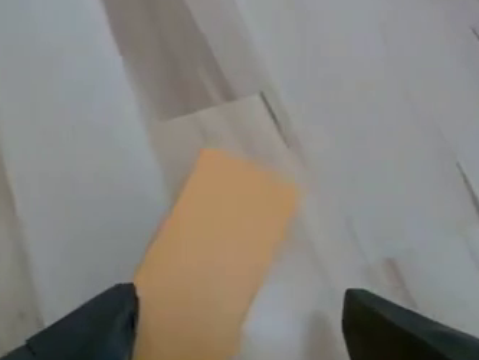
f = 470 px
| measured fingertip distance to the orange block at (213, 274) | 16 millimeters. |
